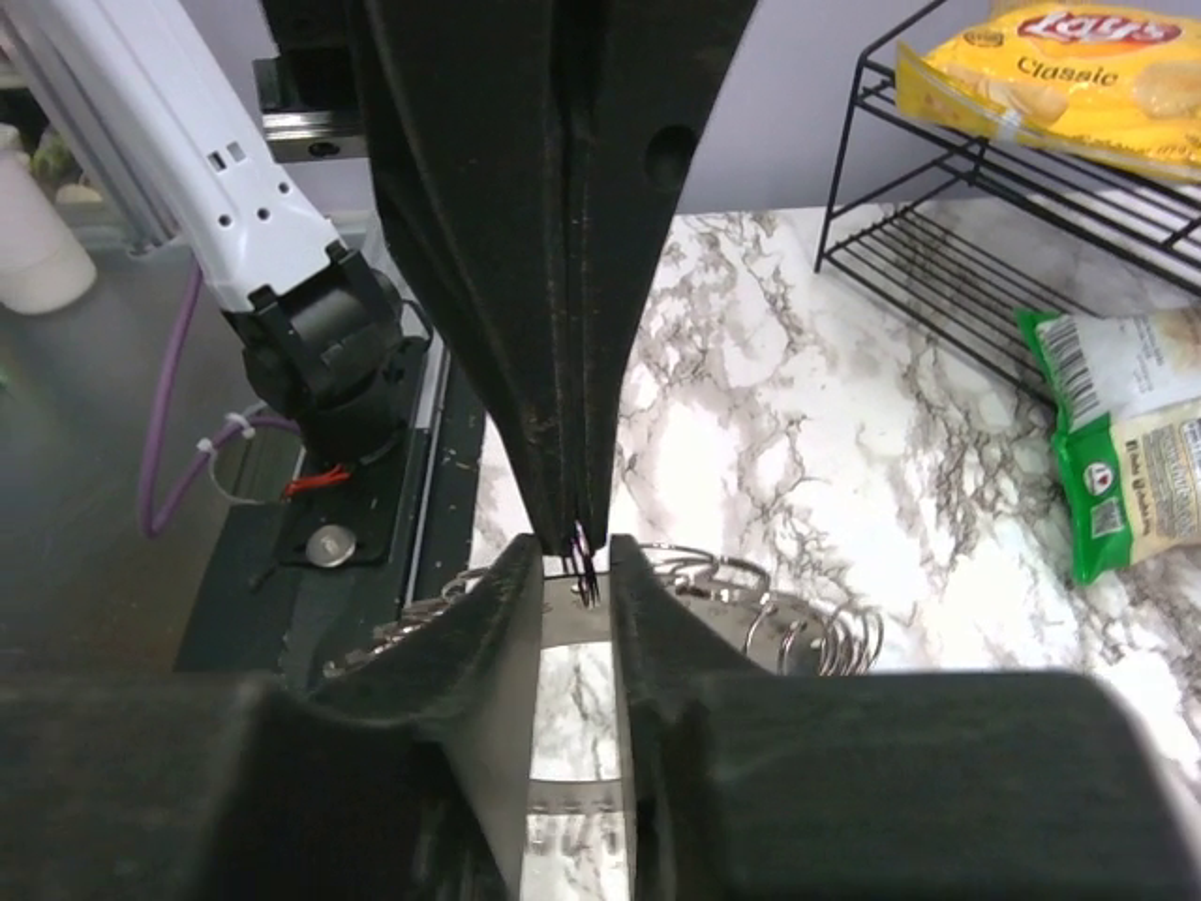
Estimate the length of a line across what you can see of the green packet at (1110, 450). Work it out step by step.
Real span ≈ 14.7 cm
Edge pixels: (1109, 318), (1112, 570)
Span in the image = √((1112 − 1109)² + (570 − 318)²) = 252 px
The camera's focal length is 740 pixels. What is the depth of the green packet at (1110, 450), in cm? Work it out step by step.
Depth = focal length × real span / span in the image = 740 × 14.7 / 252 = 43.2 cm
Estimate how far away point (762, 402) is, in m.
0.52
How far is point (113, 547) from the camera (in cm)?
46.9
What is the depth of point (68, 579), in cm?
45.5
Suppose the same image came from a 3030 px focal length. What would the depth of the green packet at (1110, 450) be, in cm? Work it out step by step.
Depth = focal length × real span / span in the image = 3030 × 14.7 / 252 = 176.8 cm
